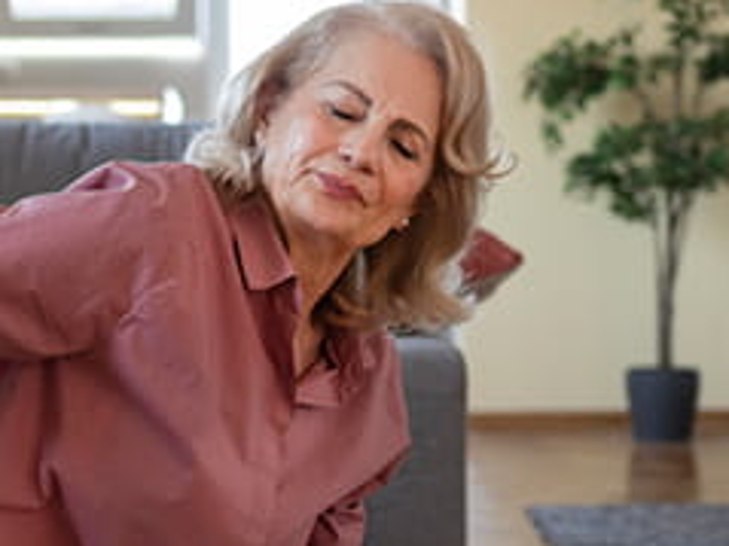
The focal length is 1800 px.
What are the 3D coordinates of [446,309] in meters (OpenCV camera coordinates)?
(0.07, 0.03, 1.61)

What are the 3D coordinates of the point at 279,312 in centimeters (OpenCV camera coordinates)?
(-7, 3, 147)

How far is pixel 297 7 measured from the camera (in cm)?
919

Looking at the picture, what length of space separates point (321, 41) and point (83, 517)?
45 cm

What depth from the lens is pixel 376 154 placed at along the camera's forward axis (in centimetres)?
146

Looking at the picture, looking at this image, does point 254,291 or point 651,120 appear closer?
point 254,291

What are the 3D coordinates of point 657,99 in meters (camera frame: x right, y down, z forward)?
(1.08, -0.64, 6.68)

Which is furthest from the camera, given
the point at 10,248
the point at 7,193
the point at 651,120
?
the point at 651,120

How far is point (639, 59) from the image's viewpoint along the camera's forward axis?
6.43m

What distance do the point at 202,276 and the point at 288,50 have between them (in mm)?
249

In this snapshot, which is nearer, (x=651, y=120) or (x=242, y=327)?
(x=242, y=327)

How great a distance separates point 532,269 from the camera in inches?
269

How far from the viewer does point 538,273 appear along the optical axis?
680 centimetres

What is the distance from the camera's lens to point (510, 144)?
6843 mm

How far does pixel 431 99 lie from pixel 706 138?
4993 mm

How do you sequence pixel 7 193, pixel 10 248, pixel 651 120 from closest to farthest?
pixel 10 248, pixel 7 193, pixel 651 120

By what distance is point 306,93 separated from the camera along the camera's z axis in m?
1.50

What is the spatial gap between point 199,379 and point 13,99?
447 centimetres

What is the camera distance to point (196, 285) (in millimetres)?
1383

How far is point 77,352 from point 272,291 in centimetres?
17

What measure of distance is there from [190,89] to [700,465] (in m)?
4.17

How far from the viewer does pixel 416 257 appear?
5.26 ft
